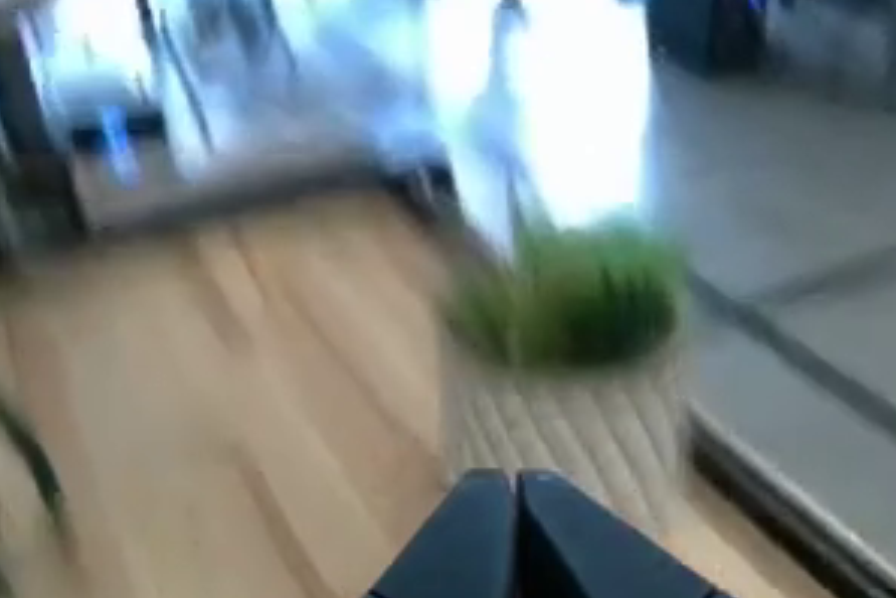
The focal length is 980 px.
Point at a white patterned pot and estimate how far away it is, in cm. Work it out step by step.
Location: (592, 424)
Edges: (446, 429), (681, 441)
Size in the image = √((681 − 446)² + (441 − 429)²) = 235 px
Real size ≈ 11.9 cm
Depth = focal length × real size ÷ size in the image = 980 × 11.9 ÷ 235 = 49.6 cm
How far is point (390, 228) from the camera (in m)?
0.853
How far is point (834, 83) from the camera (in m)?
3.486
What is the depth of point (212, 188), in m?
0.888
